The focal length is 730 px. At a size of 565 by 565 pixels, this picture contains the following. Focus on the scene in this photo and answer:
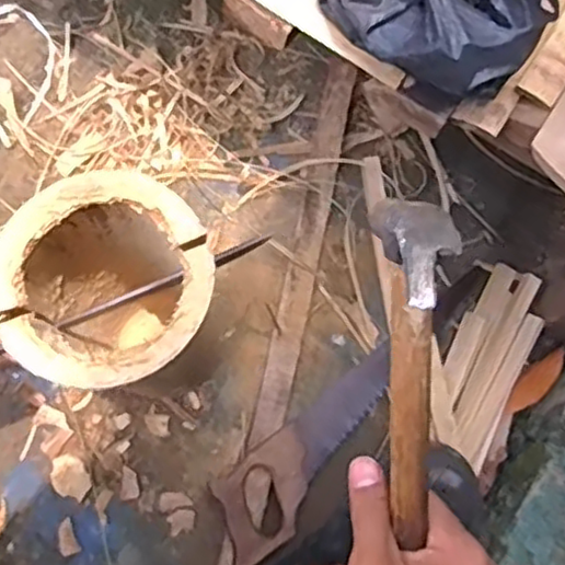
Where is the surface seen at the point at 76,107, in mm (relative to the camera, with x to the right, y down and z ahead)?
(-262, -221, 896)

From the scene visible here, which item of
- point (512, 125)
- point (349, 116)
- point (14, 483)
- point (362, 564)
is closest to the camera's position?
point (362, 564)

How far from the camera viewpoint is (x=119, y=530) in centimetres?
81.4

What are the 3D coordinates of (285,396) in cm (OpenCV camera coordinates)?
(0.1, 12.8, 83.6)

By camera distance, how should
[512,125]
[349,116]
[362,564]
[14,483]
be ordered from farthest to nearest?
[349,116] → [14,483] → [512,125] → [362,564]

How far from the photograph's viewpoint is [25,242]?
1.327 feet

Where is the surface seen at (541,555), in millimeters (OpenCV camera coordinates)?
(252, 267, 752)

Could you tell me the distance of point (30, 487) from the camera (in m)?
0.817

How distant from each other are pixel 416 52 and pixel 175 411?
510 mm

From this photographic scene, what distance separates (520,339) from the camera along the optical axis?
87.7 cm

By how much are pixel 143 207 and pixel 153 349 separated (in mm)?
81

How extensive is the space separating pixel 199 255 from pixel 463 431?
21.32 inches

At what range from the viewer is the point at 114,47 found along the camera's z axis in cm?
92.0

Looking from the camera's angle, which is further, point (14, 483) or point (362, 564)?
point (14, 483)

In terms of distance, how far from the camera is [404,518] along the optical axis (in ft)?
1.244

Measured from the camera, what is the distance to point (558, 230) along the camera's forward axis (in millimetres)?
953

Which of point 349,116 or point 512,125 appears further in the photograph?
point 349,116

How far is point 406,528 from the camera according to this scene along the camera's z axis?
0.385 meters

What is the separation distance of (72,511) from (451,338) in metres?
0.476

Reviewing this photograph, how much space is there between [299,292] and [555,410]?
1.000 ft

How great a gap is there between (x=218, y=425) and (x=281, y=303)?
0.159m

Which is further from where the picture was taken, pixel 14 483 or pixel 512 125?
pixel 14 483

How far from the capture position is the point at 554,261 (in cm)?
94.5
